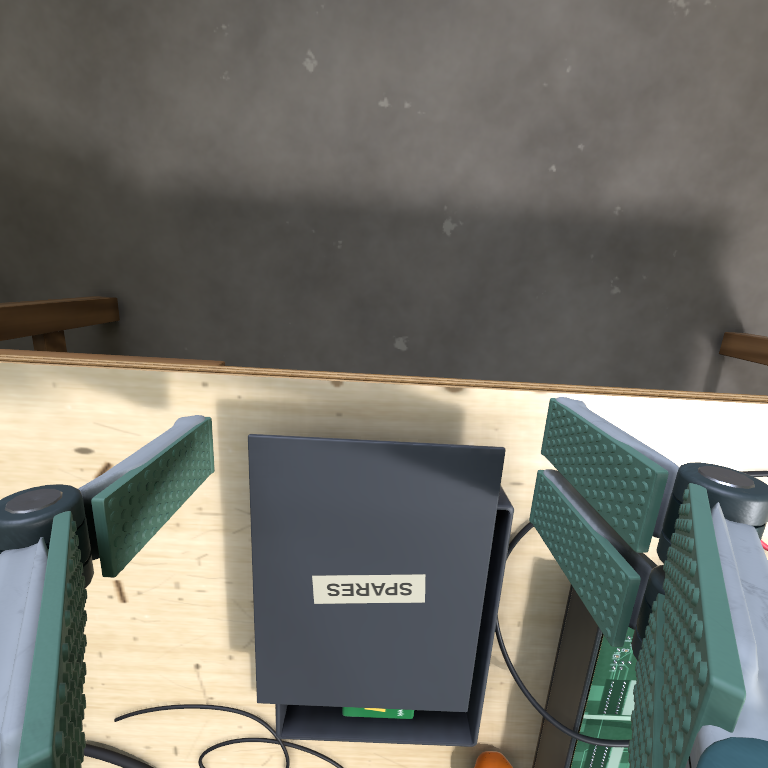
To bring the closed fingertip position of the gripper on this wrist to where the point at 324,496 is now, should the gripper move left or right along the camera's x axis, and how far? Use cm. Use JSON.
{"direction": "left", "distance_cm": 2.7}

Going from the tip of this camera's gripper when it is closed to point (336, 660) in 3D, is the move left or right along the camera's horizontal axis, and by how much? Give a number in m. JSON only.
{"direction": "left", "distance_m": 0.024}

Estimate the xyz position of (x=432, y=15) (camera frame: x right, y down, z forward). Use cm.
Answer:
(9.7, -73.7, 80.5)

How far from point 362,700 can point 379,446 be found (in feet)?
0.530

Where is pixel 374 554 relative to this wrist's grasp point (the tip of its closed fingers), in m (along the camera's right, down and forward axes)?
(-0.002, 0.056, 0.037)

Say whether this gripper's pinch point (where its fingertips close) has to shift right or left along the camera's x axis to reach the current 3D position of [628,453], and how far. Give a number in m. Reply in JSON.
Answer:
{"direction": "right", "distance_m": 0.076}

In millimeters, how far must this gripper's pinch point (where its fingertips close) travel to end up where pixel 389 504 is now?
41

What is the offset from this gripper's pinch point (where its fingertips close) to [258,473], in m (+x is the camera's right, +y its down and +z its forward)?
(-0.059, 0.011, 0.025)

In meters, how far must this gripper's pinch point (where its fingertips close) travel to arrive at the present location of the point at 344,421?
0.055

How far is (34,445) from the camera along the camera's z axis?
0.743 feet

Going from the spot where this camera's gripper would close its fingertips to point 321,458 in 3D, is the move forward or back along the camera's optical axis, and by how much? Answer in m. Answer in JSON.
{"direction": "forward", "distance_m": 0.023}

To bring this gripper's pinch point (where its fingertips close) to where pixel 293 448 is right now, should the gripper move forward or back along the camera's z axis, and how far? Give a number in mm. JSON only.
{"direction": "forward", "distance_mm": 22}

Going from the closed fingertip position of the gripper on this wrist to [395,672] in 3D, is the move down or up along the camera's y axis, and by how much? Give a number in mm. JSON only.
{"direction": "down", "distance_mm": 133}

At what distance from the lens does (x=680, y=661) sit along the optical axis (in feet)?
0.216

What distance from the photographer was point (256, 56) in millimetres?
823

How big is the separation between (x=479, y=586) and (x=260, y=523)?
120mm

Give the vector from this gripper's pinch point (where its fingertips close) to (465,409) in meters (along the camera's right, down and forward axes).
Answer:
(0.048, -0.019, 0.048)

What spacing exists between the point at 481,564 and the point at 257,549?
0.385ft

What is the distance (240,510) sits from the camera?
0.237 metres

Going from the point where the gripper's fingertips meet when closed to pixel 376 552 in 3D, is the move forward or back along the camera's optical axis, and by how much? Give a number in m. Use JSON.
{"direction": "forward", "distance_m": 0.037}
